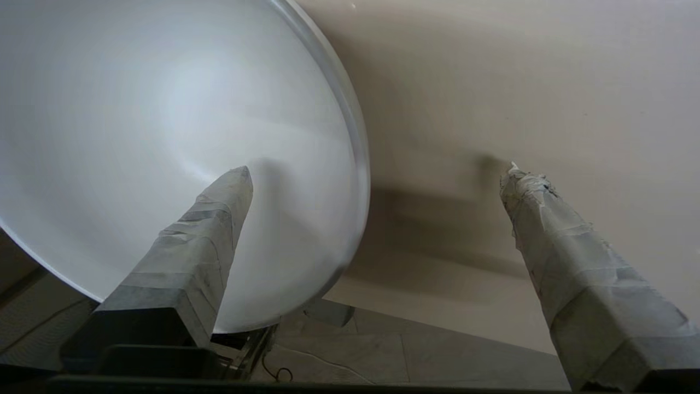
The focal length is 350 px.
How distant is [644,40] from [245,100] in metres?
0.145

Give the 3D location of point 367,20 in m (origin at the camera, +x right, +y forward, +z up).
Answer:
(0.006, 0.127, 0.064)

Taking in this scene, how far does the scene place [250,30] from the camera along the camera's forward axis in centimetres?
11.9

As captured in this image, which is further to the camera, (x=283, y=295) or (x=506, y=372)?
(x=506, y=372)

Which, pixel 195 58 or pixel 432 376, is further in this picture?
pixel 432 376

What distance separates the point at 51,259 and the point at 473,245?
161mm

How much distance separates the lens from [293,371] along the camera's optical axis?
1484 mm

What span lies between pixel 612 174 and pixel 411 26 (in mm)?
101

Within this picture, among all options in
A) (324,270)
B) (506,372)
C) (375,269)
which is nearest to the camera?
(324,270)

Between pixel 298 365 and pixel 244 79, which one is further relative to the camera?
pixel 298 365

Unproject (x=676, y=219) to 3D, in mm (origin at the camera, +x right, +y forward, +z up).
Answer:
(139, 148, -9)

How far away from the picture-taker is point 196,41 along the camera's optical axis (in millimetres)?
124

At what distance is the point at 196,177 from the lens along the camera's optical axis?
0.139 meters

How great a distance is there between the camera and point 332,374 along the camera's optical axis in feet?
4.786

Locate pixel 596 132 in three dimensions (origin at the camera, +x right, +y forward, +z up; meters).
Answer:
(0.095, 0.135, 0.026)

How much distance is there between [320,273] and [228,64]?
0.274ft

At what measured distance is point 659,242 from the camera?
0.505ft

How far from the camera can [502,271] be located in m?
0.170

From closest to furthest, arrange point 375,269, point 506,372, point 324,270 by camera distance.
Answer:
point 324,270
point 375,269
point 506,372

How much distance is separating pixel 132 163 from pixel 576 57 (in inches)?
6.49

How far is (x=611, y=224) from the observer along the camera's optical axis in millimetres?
152

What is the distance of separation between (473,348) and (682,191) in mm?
1516

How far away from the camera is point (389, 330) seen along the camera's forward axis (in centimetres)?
153.0
